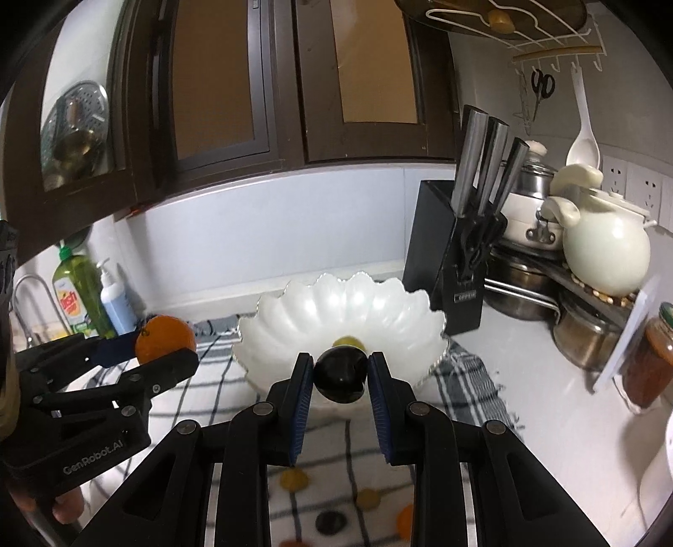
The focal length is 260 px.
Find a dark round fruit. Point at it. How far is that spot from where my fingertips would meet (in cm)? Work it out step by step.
Where the fingertips would meet: at (342, 361), depth: about 12.9 cm
Dark round fruit: at (340, 373), depth: about 10.8 cm
Ahead = object depth - fingertip depth = 10.8 - 12.9 = -2.1 cm
Right of the fingertips: about -0.1 cm
Down from the fingertips: about -0.1 cm
Distance = sqrt(ahead^2 + right^2 + down^2) = sqrt((-2.1)^2 + (-0.1)^2 + (-0.1)^2) = 2.1 cm
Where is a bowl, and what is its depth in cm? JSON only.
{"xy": [393, 322], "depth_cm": 39.5}
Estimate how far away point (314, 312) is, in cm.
43.4
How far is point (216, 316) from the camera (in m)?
0.475
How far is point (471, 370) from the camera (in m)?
0.310
